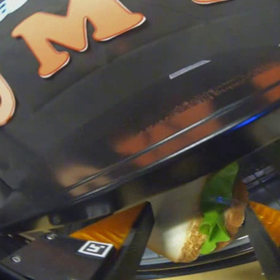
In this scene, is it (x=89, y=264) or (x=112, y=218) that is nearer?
(x=89, y=264)

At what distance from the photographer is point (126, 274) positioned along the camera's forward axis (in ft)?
0.256

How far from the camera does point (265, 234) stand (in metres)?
0.074

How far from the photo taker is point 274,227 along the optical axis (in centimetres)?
7.5

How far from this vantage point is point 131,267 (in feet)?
0.279

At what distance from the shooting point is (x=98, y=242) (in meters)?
0.081

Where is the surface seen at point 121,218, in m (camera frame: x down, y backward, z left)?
(0.055, -0.116, 0.014)

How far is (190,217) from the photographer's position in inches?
5.20

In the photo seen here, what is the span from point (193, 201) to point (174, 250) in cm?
5.1

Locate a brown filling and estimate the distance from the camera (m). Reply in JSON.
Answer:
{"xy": [237, 216], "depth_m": 0.125}

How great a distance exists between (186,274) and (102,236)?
14.9cm

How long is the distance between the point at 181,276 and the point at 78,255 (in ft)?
0.571

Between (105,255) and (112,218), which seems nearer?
(105,255)

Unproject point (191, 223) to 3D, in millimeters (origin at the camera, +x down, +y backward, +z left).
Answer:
(70, -131, -34)

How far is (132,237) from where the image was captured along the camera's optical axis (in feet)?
0.313

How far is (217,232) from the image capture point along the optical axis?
125mm

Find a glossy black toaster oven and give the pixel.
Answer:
(228, 110)
